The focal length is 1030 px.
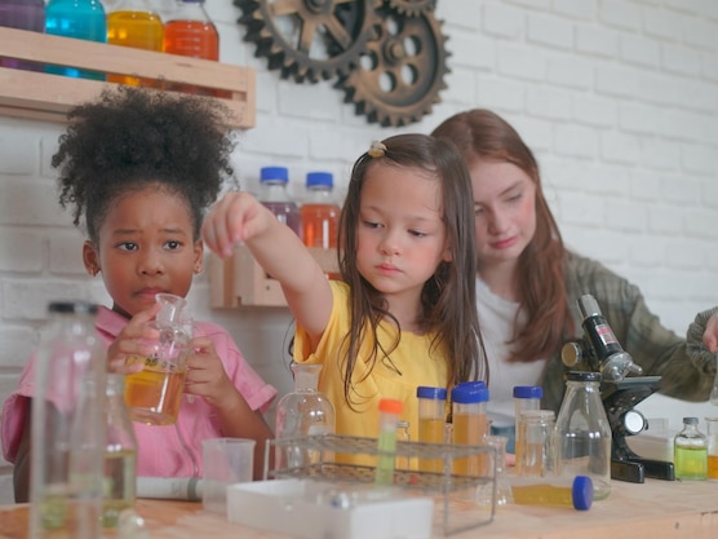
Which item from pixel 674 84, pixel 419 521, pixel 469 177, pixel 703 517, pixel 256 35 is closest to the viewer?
pixel 419 521

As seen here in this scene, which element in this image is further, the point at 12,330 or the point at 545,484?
the point at 12,330

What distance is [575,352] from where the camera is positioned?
162 centimetres

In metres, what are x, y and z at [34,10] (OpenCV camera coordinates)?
(-0.61, -0.48, 1.93)

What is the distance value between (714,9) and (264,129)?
1.74m

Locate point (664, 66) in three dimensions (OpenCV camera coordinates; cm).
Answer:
(95, -63, 320)

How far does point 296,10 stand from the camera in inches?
93.6

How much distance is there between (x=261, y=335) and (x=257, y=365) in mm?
69

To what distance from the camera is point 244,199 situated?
1285 mm

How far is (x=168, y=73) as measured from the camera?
6.69 feet

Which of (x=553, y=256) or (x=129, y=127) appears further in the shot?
(x=553, y=256)

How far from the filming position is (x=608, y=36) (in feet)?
10.1

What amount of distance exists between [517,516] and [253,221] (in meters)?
0.50

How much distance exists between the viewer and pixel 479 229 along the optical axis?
223cm

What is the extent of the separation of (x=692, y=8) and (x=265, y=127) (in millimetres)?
1631

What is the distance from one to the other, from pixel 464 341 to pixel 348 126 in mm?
843

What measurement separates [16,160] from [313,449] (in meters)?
1.10

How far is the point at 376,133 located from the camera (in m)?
2.57

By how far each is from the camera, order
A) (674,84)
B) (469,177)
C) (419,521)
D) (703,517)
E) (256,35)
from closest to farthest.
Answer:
(419,521), (703,517), (469,177), (256,35), (674,84)

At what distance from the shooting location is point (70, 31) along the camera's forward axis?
1.99 meters

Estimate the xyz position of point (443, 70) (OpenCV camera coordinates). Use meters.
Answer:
(0.22, -0.51, 2.66)

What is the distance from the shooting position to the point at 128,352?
1.38m

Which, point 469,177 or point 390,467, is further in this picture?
point 469,177
